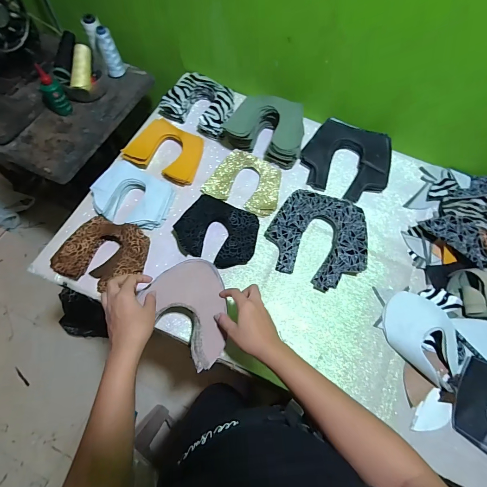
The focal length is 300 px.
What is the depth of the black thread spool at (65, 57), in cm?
71.1
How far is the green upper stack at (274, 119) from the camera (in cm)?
68.5
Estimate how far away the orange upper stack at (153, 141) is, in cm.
67.0
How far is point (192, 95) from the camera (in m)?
0.701
